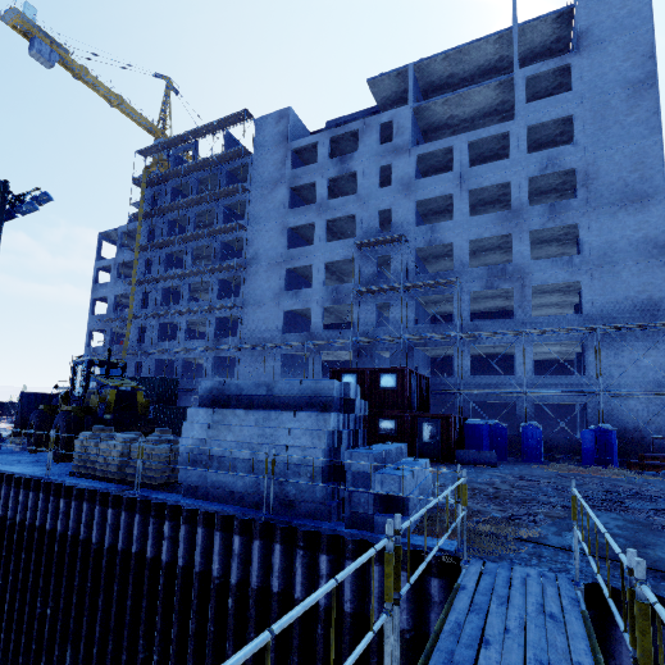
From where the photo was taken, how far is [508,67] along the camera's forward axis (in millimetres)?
37471

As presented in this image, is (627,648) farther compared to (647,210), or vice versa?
(647,210)

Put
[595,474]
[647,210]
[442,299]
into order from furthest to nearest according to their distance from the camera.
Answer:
1. [442,299]
2. [647,210]
3. [595,474]

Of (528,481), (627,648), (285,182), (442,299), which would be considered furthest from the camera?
(285,182)

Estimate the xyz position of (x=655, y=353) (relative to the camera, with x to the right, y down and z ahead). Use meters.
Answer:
(19.29, 1.34, 25.68)

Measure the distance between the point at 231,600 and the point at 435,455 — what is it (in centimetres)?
1600

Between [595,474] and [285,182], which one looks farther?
[285,182]

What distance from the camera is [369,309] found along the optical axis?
112 feet

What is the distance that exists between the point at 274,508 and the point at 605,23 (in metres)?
39.1

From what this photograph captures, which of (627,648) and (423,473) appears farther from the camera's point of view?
(423,473)

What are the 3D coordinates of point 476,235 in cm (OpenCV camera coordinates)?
(1054, -711, 3170)

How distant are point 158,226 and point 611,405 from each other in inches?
1815

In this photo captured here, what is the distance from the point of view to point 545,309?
36.8 metres

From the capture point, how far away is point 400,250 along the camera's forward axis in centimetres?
3399

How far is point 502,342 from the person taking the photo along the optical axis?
29316mm

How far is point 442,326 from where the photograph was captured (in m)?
31.3

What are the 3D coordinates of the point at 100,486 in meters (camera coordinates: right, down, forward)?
(-6.36, 4.21, 10.59)

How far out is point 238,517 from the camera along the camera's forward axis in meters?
8.37

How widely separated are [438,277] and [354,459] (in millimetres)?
26255

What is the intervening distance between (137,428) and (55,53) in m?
61.3

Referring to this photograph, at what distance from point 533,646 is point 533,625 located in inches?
18.6

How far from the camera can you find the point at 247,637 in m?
7.60

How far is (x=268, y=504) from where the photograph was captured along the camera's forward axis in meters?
8.73
